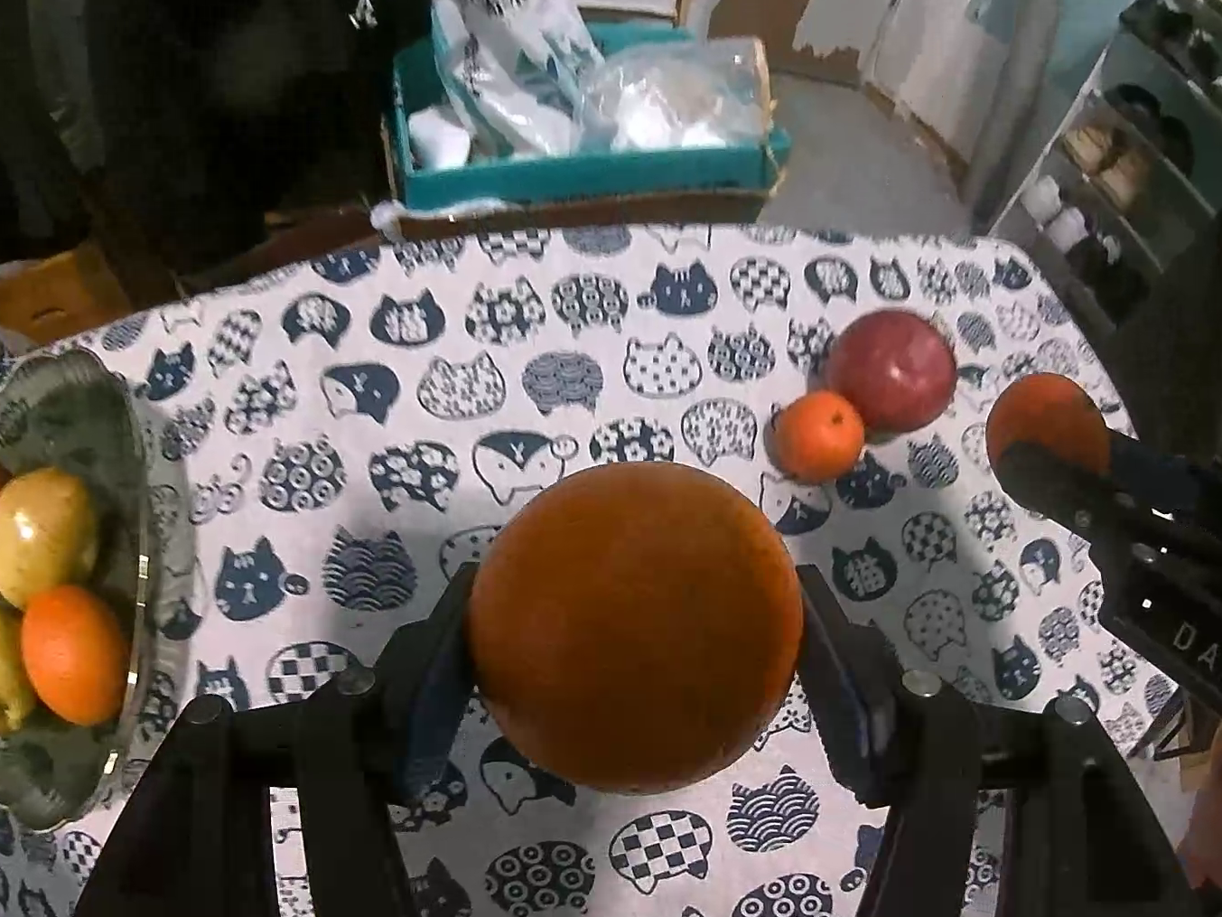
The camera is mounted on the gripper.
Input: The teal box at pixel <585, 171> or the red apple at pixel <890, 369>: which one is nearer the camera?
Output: the red apple
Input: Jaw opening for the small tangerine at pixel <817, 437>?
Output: 4.8cm
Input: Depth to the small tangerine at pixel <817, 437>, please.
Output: 25.3cm
